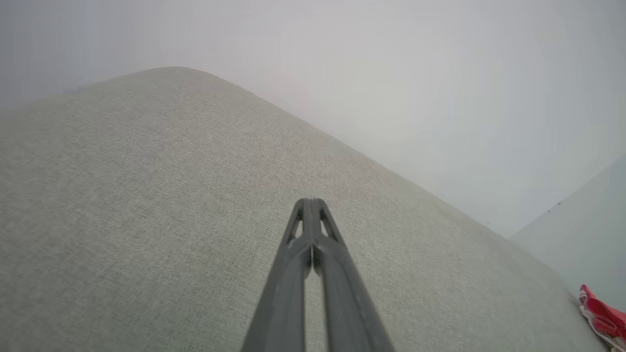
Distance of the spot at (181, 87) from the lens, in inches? 14.2 inches
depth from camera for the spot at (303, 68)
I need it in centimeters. 57.6 centimeters
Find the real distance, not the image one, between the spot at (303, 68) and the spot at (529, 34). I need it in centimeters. 49.7 centimeters
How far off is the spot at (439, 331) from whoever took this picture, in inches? 9.2 inches
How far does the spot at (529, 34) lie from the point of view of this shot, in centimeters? 48.7 centimeters
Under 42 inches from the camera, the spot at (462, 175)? yes
